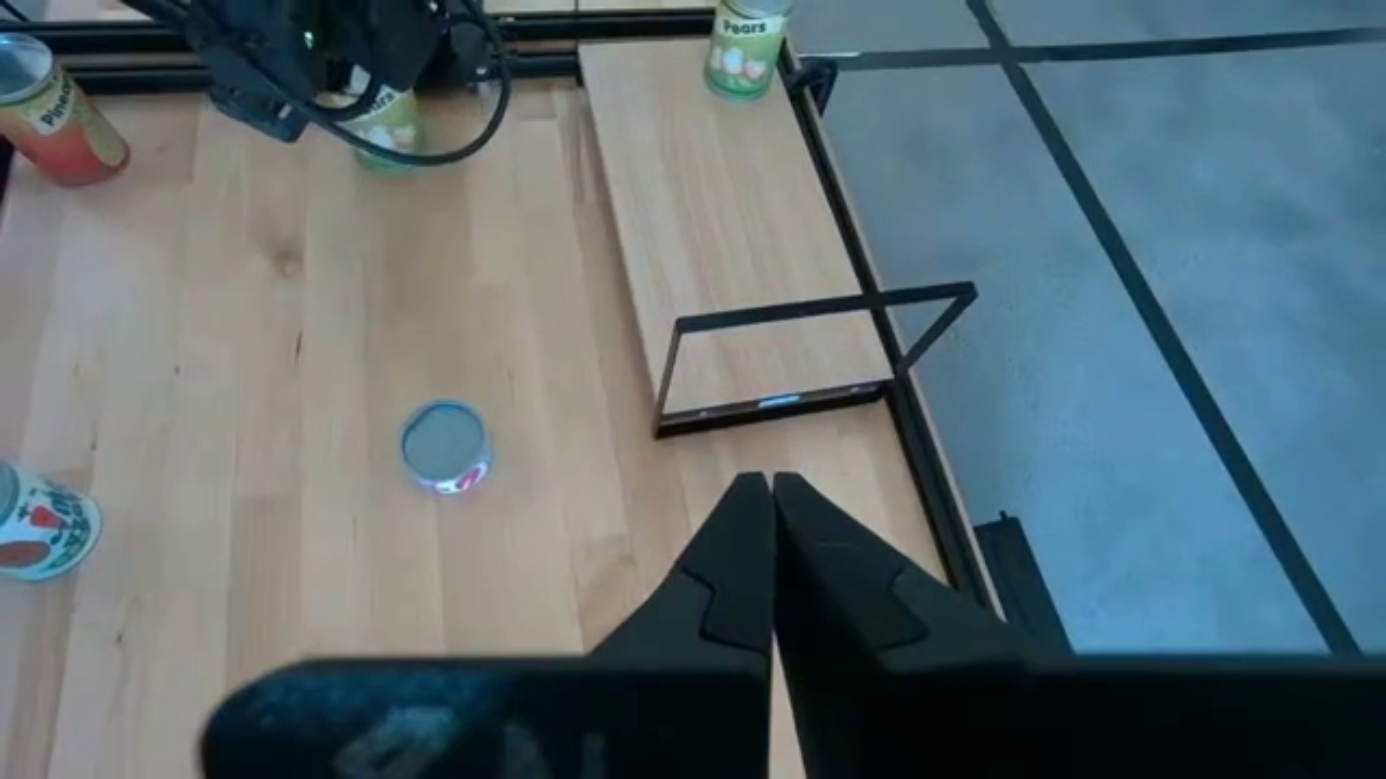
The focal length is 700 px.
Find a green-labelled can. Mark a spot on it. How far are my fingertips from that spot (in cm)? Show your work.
Where the fingertips would meet: pixel (759, 503), depth ≈ 10.9 cm
Green-labelled can: pixel (728, 63), depth ≈ 65.7 cm
Ahead = object depth − fingertip depth = 65.7 − 10.9 = 54.8 cm
Right of the fingertips ≈ 2.4 cm
Down from the fingertips ≈ -32.1 cm
Total distance = √(ahead² + right² + down²) = √(54.8² + 2.4² + (-32.1)²) = 63.6 cm
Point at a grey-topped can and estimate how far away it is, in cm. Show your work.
Pixel: (445, 442)
Edges: (428, 406), (463, 492)
Span in pixels = √((463 − 428)² + (492 − 406)²) = 93 px
Real span ≈ 7.2 cm
Distance from the camera = focal length × real span / span in pixels = 700 × 7.2 / 93 = 54.2 cm
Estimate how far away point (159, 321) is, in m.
0.564
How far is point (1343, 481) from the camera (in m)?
1.666
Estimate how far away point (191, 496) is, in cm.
50.9
